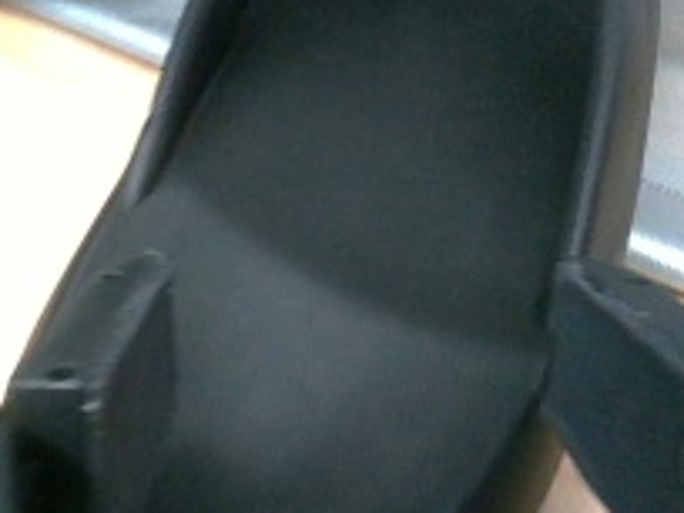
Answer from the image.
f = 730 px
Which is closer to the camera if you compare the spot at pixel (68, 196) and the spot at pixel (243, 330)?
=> the spot at pixel (243, 330)
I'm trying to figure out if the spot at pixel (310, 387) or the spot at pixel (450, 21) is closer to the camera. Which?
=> the spot at pixel (310, 387)
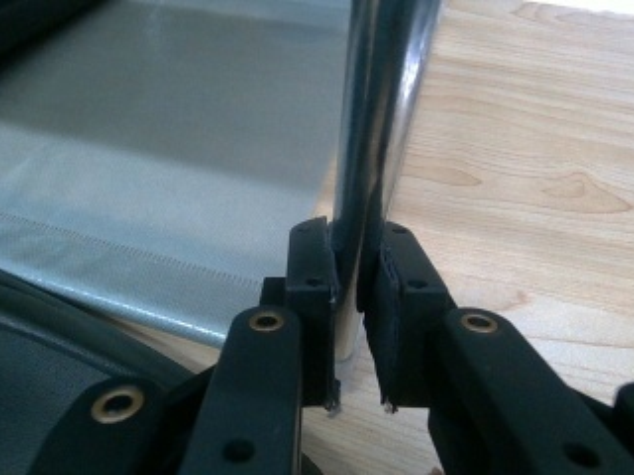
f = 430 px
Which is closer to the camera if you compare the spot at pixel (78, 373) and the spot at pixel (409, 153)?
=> the spot at pixel (78, 373)
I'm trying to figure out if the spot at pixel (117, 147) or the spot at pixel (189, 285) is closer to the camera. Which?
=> the spot at pixel (189, 285)
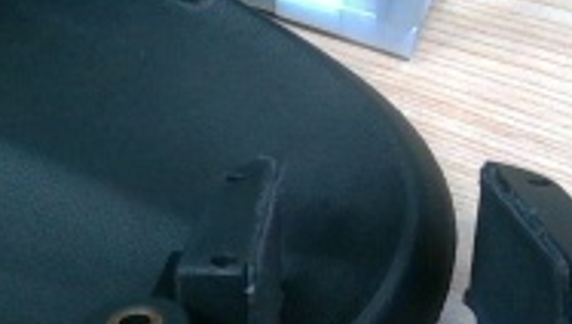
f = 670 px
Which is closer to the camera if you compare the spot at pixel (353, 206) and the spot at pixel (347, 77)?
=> the spot at pixel (353, 206)
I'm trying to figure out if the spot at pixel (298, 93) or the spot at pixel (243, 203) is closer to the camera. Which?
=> the spot at pixel (243, 203)
